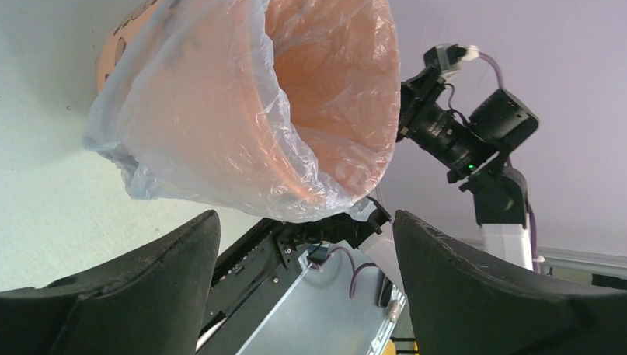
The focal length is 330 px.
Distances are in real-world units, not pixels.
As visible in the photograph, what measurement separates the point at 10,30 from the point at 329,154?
304mm

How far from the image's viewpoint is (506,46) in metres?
0.621

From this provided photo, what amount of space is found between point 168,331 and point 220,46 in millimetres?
153

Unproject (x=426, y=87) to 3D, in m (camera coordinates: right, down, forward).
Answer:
(0.142, -0.113, 0.419)

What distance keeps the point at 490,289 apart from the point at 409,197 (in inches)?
33.28

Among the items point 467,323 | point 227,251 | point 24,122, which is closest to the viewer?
point 467,323

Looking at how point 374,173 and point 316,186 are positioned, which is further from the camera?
point 374,173

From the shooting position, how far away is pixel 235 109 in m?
0.199

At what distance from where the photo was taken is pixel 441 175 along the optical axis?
0.809m

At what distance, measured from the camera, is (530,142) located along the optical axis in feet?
2.217

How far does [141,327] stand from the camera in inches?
3.10

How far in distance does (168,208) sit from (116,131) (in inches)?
6.92

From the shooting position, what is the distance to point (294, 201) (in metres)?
0.232

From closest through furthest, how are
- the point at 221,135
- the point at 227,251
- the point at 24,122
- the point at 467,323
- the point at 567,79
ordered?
the point at 467,323 → the point at 221,135 → the point at 24,122 → the point at 227,251 → the point at 567,79

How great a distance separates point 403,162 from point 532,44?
0.361 m

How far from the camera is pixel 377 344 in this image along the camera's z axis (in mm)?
925

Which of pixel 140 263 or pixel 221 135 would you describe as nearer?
pixel 140 263

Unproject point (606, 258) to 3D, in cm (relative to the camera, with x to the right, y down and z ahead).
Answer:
(61.5, 17.0, 70.3)

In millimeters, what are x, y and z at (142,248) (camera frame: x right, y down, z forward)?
(-51, 21, 98)

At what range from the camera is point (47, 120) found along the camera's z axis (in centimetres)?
31.0

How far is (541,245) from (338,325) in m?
0.500

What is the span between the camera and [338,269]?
74.9 centimetres

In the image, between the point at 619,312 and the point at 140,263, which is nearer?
the point at 619,312
